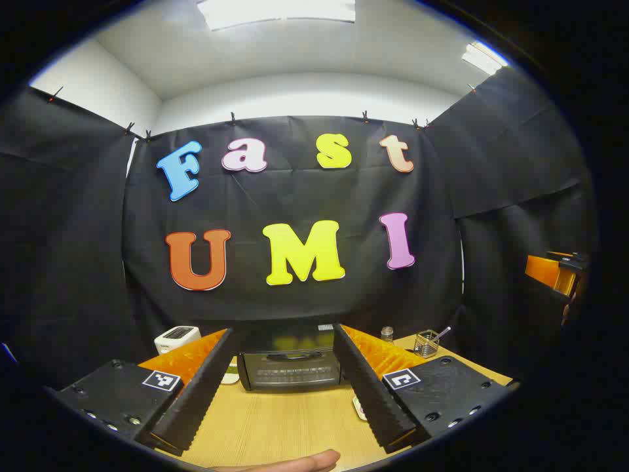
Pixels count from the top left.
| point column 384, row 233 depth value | 90.6 centimeters. |
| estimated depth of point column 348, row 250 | 88.8 centimeters. |
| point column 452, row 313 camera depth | 82.4 centimeters. |
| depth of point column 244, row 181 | 88.8 centimeters. |
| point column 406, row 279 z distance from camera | 87.9 centimeters. |
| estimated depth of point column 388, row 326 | 83.6 centimeters. |
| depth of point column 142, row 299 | 67.4 centimeters. |
